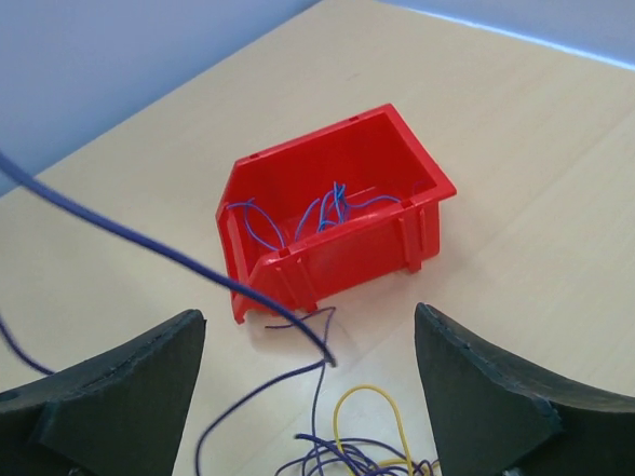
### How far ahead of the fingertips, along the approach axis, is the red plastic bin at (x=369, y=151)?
About 23.3 cm

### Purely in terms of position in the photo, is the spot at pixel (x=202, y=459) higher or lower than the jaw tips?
Lower

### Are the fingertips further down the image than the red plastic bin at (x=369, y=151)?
Yes

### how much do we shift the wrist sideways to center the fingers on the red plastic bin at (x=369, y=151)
Right by 4.8 cm

